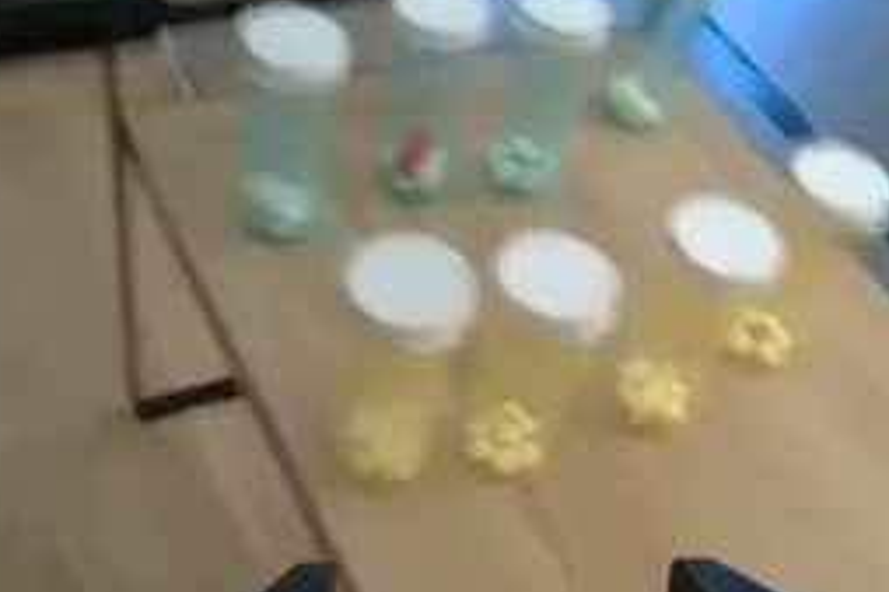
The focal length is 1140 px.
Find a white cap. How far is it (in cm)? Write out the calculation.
Location: (411, 285)
Opposite edges: (348, 292), (474, 292)
Apparent span = 474 - 348 = 126 px
True span ~ 2.6 cm
Depth = focal length * true span / apparent span = 1140 * 2.6 / 126 = 23.5 cm
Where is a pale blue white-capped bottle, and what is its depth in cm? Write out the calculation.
Location: (295, 43)
Opposite edges: (292, 5), (292, 239)
Apparent span = 239 - 5 = 234 px
True span ~ 6.3 cm
Depth = focal length * true span / apparent span = 1140 * 6.3 / 234 = 30.7 cm
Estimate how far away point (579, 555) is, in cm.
27.3
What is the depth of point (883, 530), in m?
0.292
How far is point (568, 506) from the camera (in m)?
0.281
